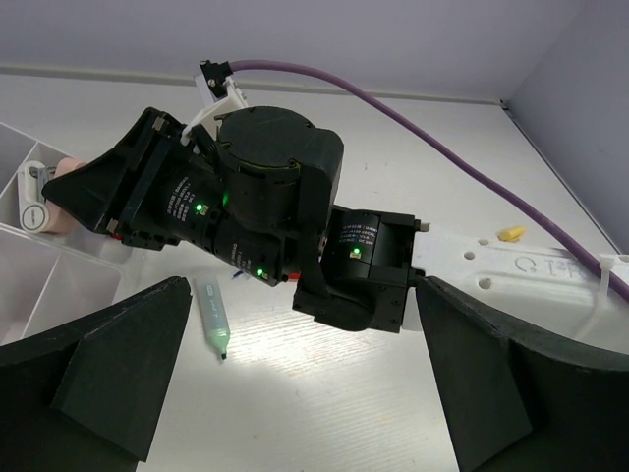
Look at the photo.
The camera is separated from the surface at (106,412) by 0.093 metres.
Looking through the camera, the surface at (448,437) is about 0.421 metres away.
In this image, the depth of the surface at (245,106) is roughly 0.291 metres.
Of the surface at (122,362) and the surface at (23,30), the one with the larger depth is the surface at (23,30).
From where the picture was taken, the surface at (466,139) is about 0.773 metres away.
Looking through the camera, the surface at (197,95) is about 0.607 metres away.
